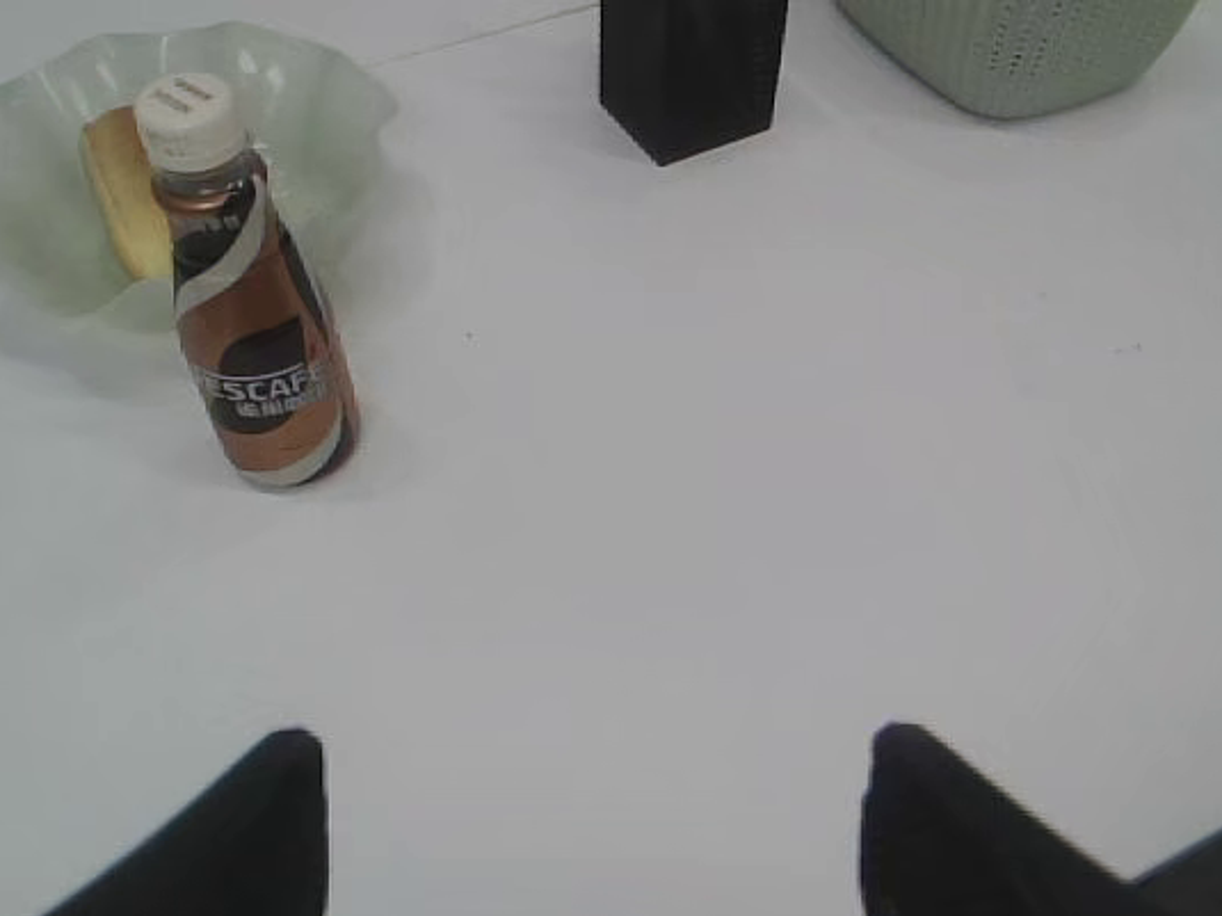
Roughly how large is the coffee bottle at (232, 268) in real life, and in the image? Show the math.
Actual size ≈ 15.9 cm
Edges: (157, 80), (315, 476)
Size in pixels = sqrt((315 - 157)^2 + (476 - 80)^2) = 426 px
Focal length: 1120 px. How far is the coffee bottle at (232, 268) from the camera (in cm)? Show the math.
Distance from the camera = focal length * actual size / size in pixels = 1120 * 15.9 / 426 = 41.8 cm
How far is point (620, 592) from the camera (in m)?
0.42
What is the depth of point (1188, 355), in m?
0.49
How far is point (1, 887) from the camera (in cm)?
36.1
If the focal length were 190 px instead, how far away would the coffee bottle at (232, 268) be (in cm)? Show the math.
Distance from the camera = focal length * actual size / size in pixels = 190 * 15.9 / 426 = 7.1 cm
